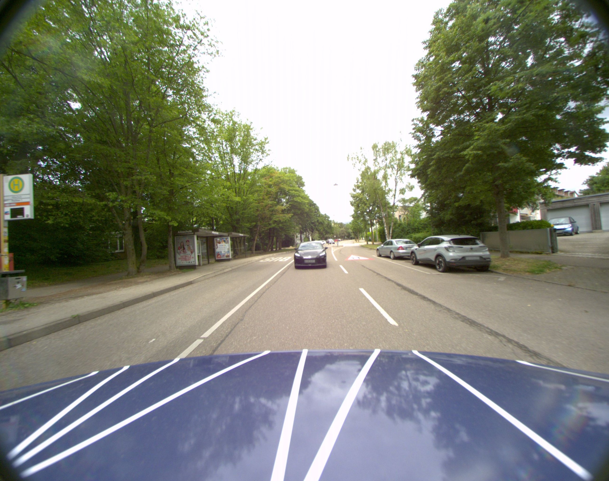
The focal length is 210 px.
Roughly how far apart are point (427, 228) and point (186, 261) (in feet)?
79.1

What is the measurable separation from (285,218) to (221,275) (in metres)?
20.6

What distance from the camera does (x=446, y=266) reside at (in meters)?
8.64

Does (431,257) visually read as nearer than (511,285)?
No

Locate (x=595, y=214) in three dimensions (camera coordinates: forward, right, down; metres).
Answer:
(17.43, 23.58, -2.35)

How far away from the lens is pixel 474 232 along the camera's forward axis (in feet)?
52.4

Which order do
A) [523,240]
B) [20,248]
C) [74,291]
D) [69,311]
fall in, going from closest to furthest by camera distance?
[69,311] < [74,291] < [20,248] < [523,240]

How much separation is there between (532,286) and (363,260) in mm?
10034

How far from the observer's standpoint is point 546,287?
664cm

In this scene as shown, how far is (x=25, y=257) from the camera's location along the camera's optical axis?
40.5 feet

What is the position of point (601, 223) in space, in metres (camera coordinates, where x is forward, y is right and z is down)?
(17.35, 24.00, -1.56)

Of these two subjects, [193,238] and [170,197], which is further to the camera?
[193,238]

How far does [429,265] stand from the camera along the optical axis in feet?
32.6

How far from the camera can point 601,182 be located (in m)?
22.2

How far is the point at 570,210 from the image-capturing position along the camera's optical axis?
61.4ft

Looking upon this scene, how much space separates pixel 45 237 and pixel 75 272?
245 cm

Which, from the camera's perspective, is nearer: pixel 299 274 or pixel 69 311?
pixel 69 311

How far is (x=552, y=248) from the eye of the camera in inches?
439

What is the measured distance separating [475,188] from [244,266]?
14.6m

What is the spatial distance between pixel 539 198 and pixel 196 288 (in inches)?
756

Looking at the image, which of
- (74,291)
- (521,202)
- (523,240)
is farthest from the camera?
(521,202)

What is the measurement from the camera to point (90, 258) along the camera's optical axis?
570 inches

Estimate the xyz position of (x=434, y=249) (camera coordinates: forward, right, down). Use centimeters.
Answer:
(956, 576, 31)
